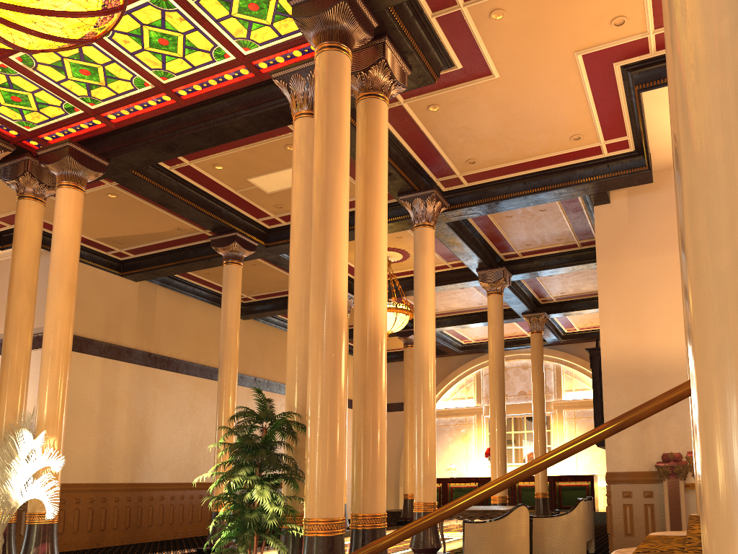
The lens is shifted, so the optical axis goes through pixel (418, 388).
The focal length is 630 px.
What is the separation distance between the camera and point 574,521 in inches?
378

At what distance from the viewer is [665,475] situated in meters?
9.39

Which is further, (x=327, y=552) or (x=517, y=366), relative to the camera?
(x=517, y=366)

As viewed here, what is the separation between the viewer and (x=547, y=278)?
15.6m

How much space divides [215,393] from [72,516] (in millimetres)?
4945

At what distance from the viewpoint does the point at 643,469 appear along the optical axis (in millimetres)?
9940

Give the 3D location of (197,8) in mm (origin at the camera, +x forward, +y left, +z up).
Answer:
(6592, 2384, 3999)

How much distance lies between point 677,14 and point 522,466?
7.37 ft

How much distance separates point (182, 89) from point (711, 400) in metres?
8.83

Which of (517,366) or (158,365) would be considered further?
(517,366)

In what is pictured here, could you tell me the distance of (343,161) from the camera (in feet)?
19.4

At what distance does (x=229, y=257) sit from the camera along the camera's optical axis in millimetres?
11764

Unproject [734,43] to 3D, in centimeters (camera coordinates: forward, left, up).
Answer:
(71, -35, 39)

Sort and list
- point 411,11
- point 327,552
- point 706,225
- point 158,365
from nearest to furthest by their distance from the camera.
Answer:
point 706,225 < point 327,552 < point 411,11 < point 158,365

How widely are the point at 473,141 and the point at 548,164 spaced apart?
4.81 ft

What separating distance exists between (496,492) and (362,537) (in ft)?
11.2

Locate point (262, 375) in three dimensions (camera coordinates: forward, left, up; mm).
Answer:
(18494, 4600, 392)

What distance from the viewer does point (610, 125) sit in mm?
8937

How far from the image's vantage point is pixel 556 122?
8826 mm

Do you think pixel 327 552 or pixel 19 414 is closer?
pixel 327 552

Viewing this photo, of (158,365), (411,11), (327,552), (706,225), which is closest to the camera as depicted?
(706,225)

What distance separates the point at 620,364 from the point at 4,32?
29.8ft

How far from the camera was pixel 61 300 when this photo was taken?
27.7ft
